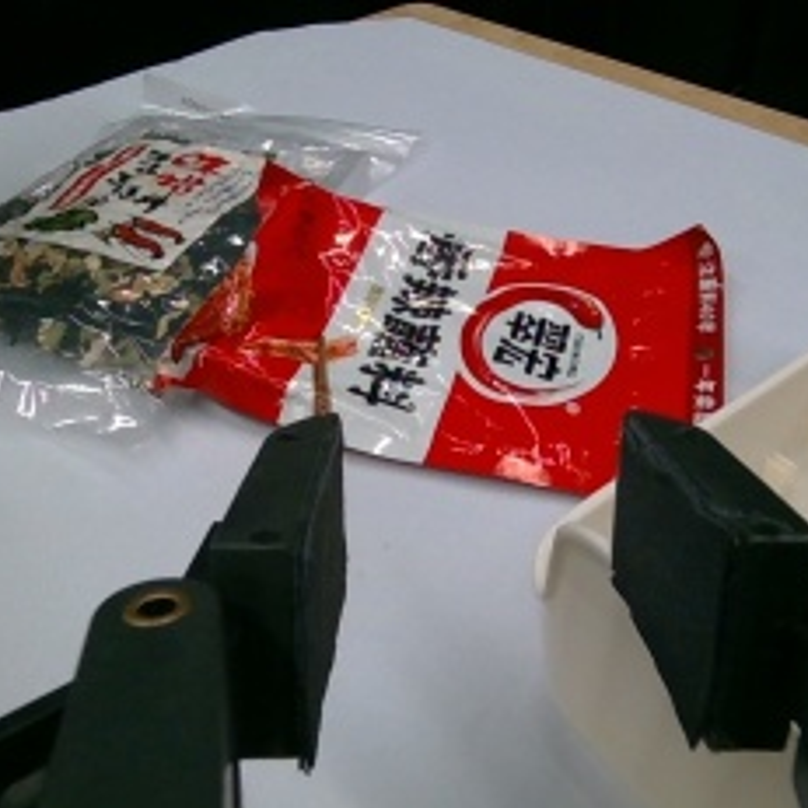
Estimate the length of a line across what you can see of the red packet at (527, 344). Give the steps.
True size ≈ 20.1 cm
Edges: (209, 297), (722, 373)
Apparent size = √((722 − 209)² + (373 − 297)²) = 519 px
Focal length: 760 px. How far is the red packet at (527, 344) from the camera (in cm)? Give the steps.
Distance from the camera = focal length × true size ÷ apparent size = 760 × 20.1 ÷ 519 = 29.4 cm
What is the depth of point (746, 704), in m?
0.07
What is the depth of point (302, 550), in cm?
7.3
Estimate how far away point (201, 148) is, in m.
0.43
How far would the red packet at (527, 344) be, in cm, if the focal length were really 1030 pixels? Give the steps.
Distance from the camera = focal length × true size ÷ apparent size = 1030 × 20.1 ÷ 519 = 39.9 cm
